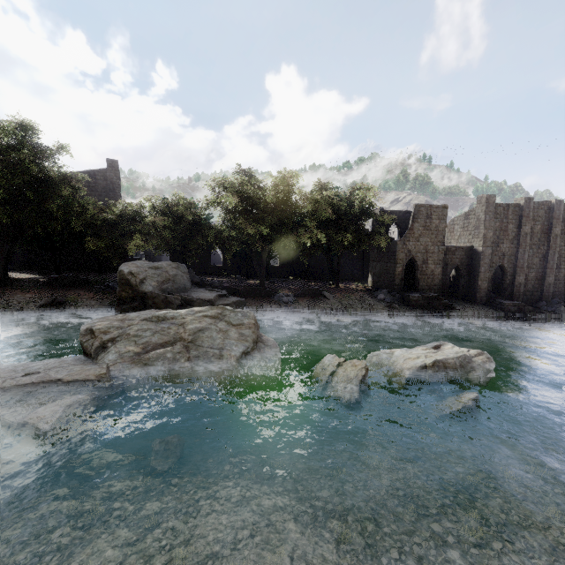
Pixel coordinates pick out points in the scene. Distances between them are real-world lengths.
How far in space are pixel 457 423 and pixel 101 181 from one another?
41.8 metres

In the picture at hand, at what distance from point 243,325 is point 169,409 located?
191 inches

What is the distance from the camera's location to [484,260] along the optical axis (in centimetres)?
3316

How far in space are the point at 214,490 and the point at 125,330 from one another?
7682mm

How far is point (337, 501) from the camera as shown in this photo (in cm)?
705

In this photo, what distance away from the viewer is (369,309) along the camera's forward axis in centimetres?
2736

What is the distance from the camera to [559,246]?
34.9 metres

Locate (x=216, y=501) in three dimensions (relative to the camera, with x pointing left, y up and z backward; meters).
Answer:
(1.61, -5.38, -6.92)

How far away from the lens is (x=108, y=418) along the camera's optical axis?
32.0 feet

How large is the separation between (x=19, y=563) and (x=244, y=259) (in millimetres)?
32952

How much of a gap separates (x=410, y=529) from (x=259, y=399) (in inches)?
257

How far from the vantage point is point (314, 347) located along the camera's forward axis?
62.7 feet

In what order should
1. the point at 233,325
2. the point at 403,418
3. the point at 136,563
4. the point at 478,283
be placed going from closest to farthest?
the point at 136,563, the point at 403,418, the point at 233,325, the point at 478,283

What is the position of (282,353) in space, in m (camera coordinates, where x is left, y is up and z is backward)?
(-0.03, -4.51, -17.92)

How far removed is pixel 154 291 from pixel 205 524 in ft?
53.0

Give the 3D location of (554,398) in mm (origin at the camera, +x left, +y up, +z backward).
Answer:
(-13165, -5612, -13656)

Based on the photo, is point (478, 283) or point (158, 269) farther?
point (478, 283)

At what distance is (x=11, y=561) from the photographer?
5.41 meters

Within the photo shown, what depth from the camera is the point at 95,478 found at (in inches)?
297

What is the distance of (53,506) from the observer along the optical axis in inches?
262

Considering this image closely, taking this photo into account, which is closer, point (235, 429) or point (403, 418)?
point (235, 429)

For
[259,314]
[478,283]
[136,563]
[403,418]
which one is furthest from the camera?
[478,283]

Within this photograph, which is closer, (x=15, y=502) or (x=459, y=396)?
(x=15, y=502)
